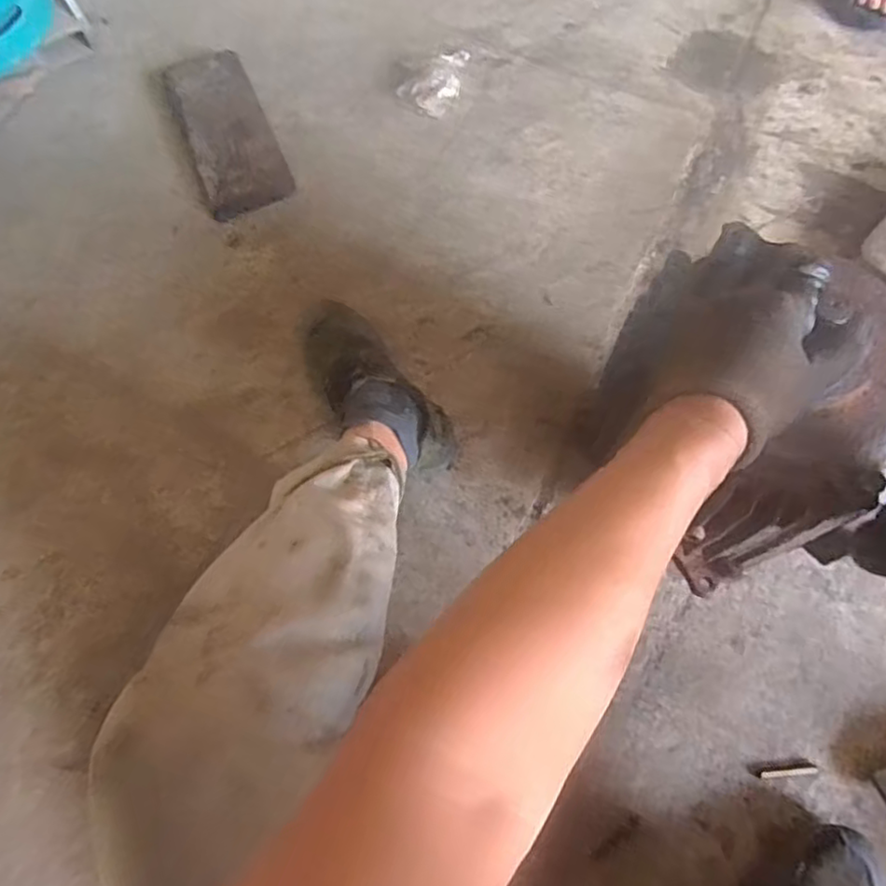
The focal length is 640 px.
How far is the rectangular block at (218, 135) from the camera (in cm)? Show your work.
Edge pixels: (194, 55), (256, 210)
Physical span: about 24.4 cm
Apparent span = sqrt((256 - 194)^2 + (210 - 55)^2) = 167 px
Depth = focal length * physical span / apparent span = 640 * 24.4 / 167 = 93.5 cm
